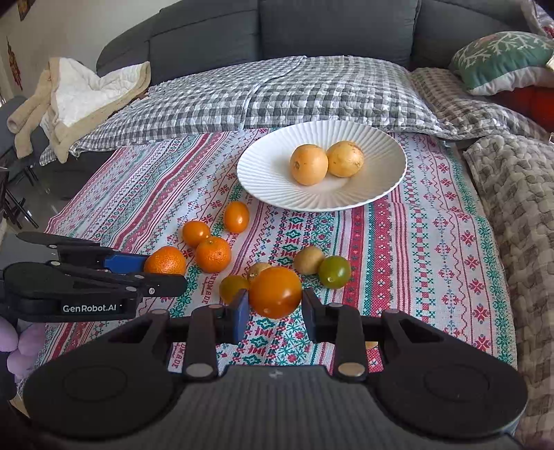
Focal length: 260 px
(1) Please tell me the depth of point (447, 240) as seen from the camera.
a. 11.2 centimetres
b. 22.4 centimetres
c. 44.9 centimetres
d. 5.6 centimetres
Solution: b
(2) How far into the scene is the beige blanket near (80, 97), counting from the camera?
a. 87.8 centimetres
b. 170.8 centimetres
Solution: a
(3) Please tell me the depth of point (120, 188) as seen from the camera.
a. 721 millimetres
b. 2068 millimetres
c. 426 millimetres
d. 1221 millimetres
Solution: c
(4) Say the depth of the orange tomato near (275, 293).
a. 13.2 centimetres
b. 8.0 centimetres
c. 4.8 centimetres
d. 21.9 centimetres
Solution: a
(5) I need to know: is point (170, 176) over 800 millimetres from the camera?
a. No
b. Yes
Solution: a
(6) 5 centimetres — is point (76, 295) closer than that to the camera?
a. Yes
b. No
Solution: b
